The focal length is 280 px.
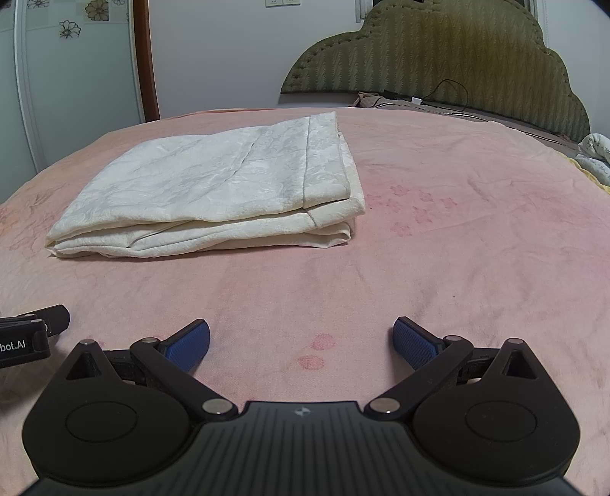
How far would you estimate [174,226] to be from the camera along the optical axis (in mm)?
191

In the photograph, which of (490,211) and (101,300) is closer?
(101,300)

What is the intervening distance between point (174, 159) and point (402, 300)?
0.910 feet

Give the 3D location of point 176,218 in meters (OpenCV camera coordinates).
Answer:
(-0.090, -0.027, 0.185)

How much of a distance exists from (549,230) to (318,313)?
266mm

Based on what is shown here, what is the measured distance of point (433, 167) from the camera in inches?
12.98

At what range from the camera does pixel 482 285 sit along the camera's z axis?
0.543ft

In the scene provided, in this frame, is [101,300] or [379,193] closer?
[101,300]

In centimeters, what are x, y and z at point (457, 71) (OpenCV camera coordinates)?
(79.0, -95.3, 109.2)

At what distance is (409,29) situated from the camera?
1.005 metres

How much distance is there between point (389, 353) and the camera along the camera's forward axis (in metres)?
0.132

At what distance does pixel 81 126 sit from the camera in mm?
852

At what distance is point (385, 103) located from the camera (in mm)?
1037

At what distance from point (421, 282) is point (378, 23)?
1.455 meters

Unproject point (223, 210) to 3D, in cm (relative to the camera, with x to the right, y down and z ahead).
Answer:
(-5.8, -3.3, 19.6)

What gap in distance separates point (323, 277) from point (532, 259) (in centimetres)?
18.0

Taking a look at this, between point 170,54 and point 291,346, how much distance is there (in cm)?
171.9

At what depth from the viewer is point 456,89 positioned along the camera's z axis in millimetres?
1154

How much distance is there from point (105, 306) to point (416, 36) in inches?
62.00

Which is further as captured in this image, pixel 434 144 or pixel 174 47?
pixel 174 47

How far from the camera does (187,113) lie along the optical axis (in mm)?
1392

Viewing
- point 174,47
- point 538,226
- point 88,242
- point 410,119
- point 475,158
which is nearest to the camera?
point 88,242

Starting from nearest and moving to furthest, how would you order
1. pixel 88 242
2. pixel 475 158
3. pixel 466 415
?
pixel 466 415
pixel 88 242
pixel 475 158
